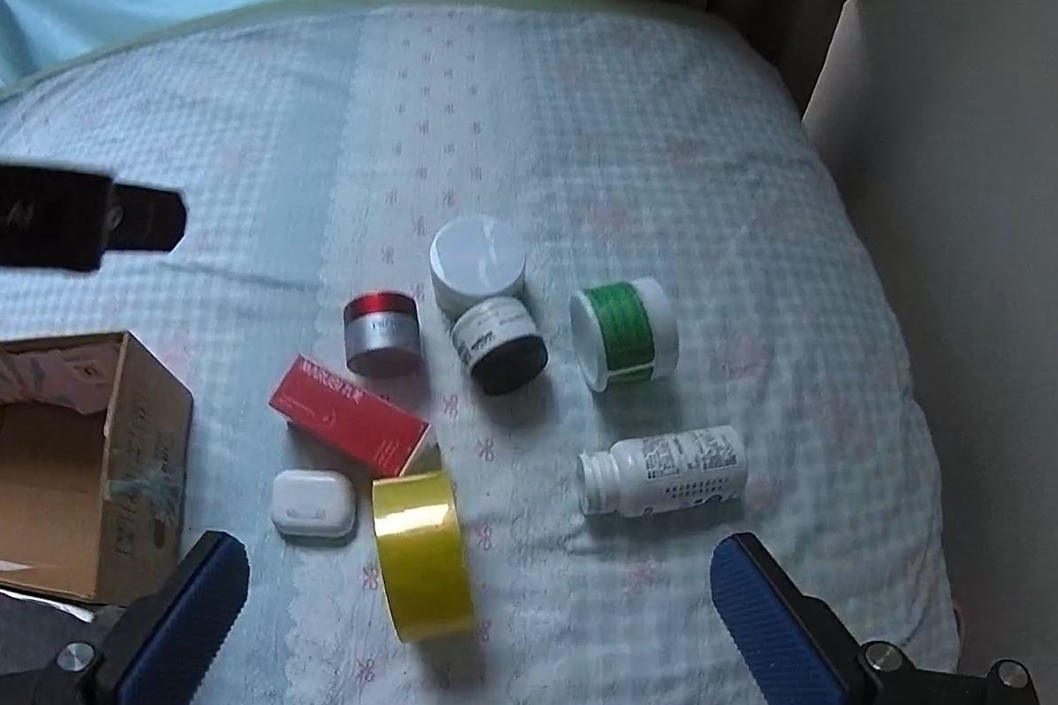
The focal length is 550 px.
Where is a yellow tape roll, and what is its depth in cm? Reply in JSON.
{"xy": [414, 512], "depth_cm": 26.0}
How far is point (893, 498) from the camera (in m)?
0.32
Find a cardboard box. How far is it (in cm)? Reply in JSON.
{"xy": [22, 463], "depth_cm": 33.9}
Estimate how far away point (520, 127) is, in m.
0.46
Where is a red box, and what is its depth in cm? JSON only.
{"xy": [349, 419], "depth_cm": 32.7}
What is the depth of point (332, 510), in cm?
32.8
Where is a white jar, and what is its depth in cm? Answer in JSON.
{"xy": [696, 467], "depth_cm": 30.2}
